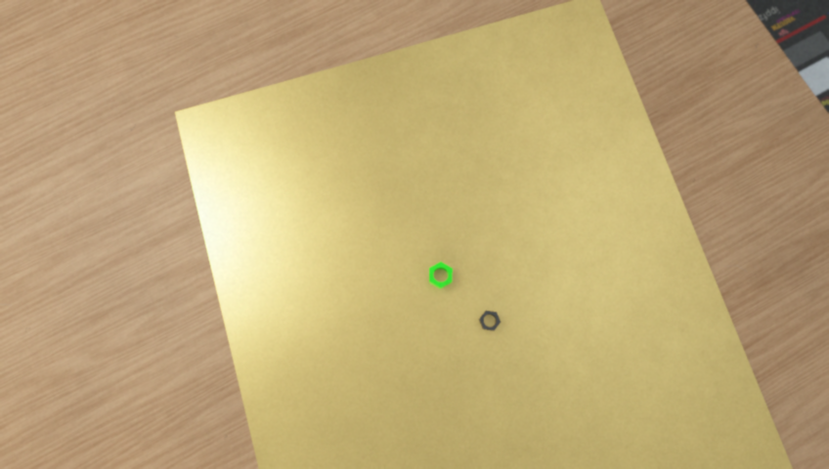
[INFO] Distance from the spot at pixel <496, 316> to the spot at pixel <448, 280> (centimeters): 4.1
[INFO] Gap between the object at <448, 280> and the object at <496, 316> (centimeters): 3.0
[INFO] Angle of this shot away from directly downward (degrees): 12
